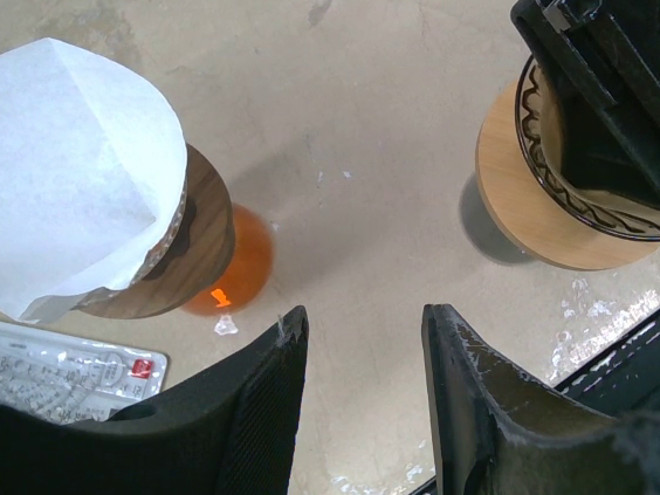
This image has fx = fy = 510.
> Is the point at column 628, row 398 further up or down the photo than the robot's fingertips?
The point at column 628, row 398 is further down in the photo.
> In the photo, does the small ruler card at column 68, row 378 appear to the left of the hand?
yes
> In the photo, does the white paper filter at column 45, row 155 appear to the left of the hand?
yes
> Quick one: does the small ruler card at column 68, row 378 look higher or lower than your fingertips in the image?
In the image, the small ruler card at column 68, row 378 appears lower than the fingertips.
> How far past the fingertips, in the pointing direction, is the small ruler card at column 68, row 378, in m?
Roughly 0.086 m.
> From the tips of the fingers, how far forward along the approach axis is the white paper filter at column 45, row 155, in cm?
The white paper filter at column 45, row 155 is 8.5 cm ahead.
